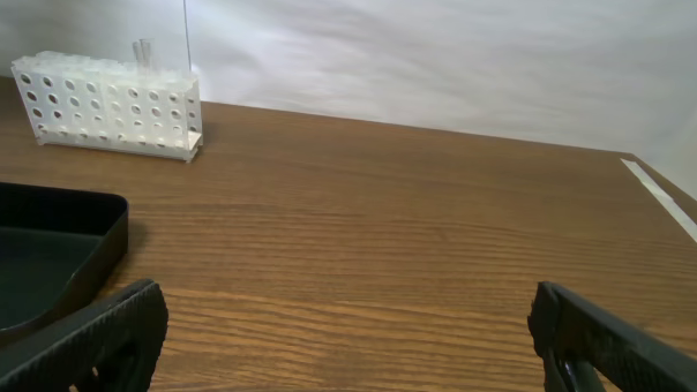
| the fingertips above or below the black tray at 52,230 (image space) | below |
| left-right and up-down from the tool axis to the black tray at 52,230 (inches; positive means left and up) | +10, -4 |
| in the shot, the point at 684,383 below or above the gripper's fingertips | below |
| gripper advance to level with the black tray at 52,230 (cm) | 19 |
